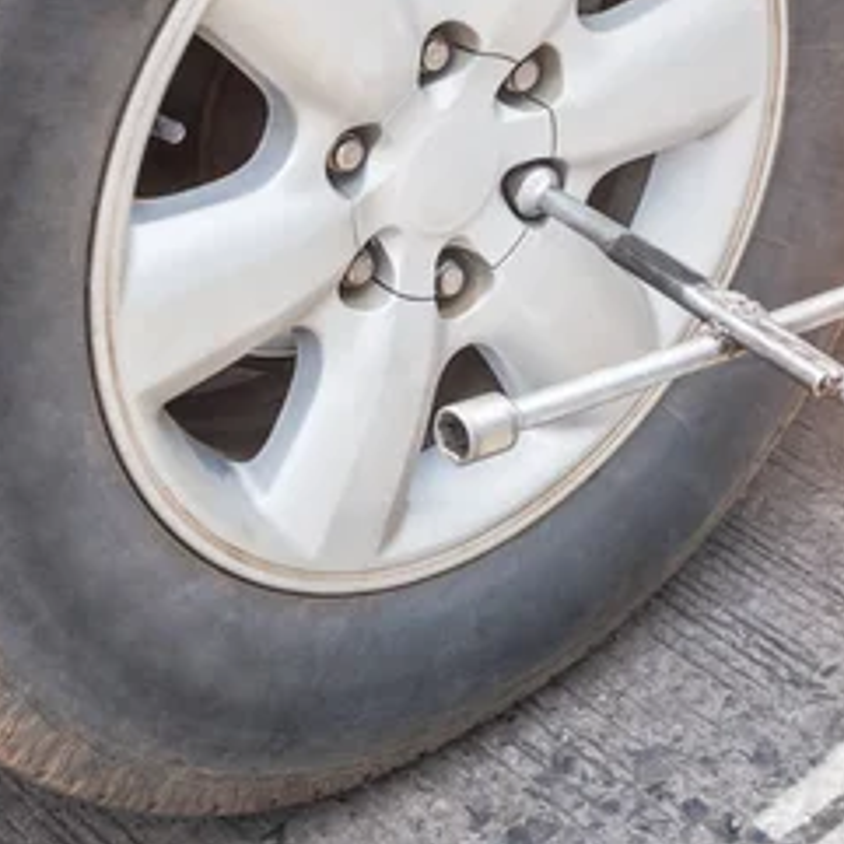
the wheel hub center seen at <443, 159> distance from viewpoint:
169 cm
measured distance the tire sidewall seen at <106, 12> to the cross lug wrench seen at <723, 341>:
39 cm
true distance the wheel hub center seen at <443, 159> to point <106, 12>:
24 cm
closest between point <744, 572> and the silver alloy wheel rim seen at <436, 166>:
the silver alloy wheel rim seen at <436, 166>
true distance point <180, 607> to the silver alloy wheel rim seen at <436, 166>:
25 cm
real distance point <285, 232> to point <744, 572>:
48 cm
